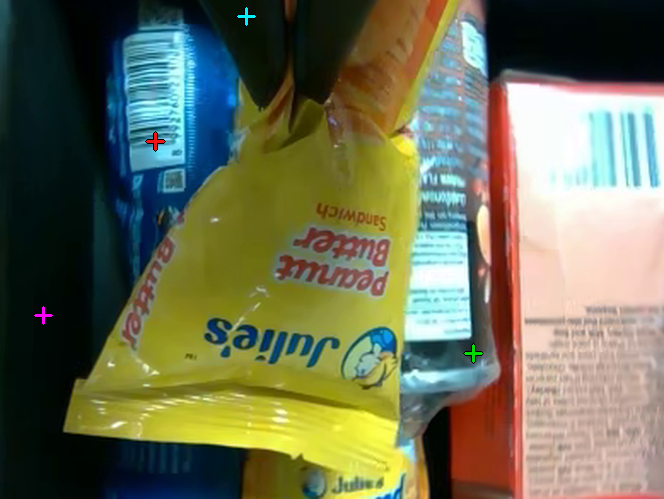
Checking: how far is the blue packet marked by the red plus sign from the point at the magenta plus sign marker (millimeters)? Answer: approx. 51 mm
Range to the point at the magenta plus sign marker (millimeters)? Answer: approx. 131 mm
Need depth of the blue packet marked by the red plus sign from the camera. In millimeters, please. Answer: approx. 138 mm
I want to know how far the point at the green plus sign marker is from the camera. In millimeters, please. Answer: approx. 130 mm
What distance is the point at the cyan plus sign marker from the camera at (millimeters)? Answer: approx. 66 mm
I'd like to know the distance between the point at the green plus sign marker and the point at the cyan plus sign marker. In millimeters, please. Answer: approx. 93 mm
